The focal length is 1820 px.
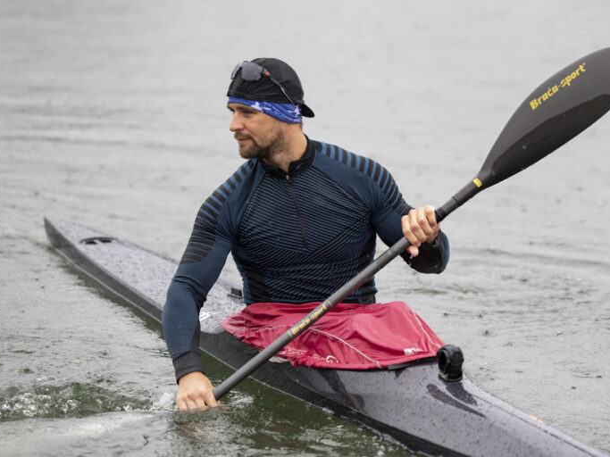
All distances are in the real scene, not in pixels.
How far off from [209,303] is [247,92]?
3.52 m

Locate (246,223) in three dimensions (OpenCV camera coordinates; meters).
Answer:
(-0.29, -0.02, 9.07)

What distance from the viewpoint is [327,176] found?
9.08m

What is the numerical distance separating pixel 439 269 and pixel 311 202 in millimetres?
722

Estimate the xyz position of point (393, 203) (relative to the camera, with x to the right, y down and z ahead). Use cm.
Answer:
(44, -12, 915)

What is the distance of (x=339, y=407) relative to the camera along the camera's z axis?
29.2 ft

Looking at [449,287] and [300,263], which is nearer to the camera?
[300,263]

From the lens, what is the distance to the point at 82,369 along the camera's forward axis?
10.8 metres

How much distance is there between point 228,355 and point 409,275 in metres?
5.09

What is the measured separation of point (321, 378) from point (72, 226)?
26.1 feet

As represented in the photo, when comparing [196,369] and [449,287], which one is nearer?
[196,369]

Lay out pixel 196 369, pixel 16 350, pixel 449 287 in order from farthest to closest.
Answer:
pixel 449 287, pixel 16 350, pixel 196 369

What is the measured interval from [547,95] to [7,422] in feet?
10.3

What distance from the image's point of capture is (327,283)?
9305 millimetres

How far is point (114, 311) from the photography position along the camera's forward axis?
13302 millimetres

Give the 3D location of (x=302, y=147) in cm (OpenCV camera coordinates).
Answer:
(-1, -40, 909)

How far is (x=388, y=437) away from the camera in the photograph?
8.39 metres

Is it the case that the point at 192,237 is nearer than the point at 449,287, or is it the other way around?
the point at 192,237

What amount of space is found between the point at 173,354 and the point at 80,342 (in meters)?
3.44

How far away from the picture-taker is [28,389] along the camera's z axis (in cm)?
1004

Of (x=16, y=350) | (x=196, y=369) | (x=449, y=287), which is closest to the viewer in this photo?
(x=196, y=369)

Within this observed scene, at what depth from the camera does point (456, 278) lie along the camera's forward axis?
49.8ft

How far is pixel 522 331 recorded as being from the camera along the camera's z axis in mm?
12761
